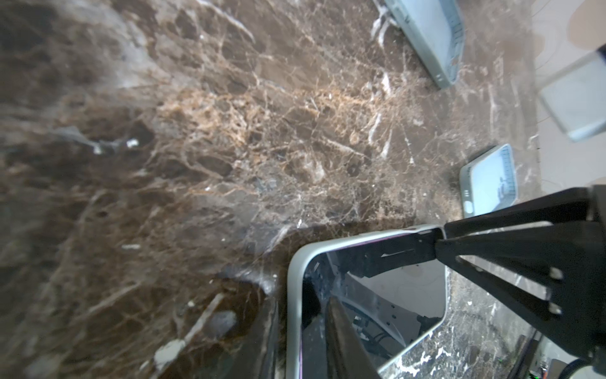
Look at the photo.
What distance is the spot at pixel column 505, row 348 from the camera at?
29.3 centimeters.
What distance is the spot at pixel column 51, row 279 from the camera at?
6.1 centimeters.
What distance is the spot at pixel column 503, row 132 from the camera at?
30.6 centimeters.
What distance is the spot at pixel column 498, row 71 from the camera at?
30.1 centimeters.
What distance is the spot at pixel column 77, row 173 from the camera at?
6.5 centimeters.
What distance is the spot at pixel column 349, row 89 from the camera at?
13.1 centimeters.
